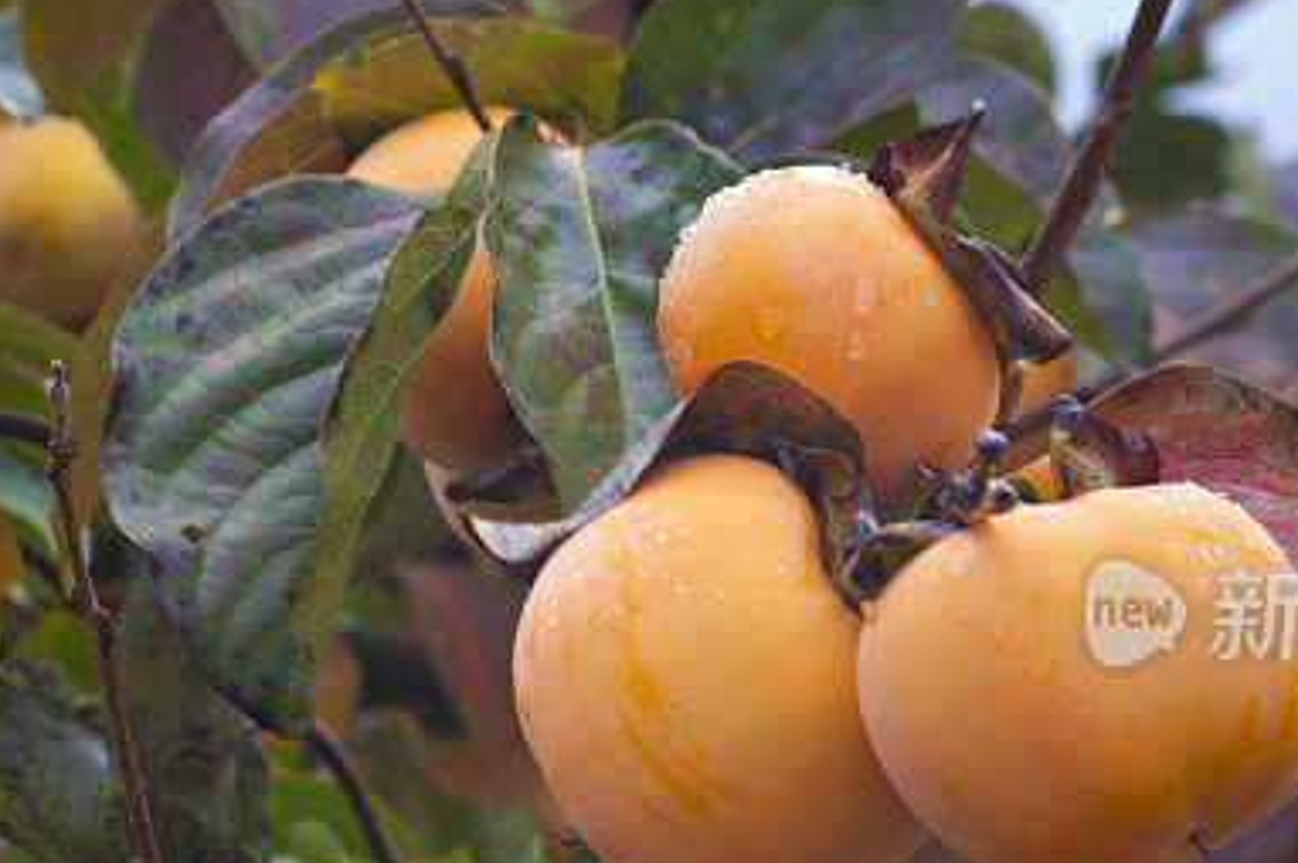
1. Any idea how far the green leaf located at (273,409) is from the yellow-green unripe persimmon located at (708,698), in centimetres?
roughly 13.2 centimetres
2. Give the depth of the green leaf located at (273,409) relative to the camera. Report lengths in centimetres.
The depth is 60.0 centimetres.
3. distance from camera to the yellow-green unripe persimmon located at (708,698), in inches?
About 19.8 inches.
